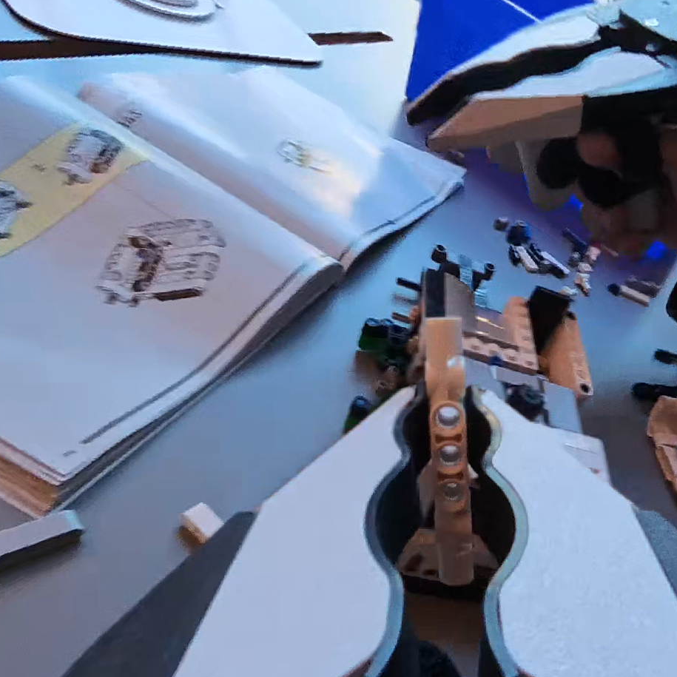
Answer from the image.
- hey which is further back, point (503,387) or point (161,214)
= point (161,214)
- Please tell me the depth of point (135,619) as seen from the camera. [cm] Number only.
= 7.8
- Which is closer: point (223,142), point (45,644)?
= point (45,644)
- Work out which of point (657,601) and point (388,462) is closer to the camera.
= point (657,601)
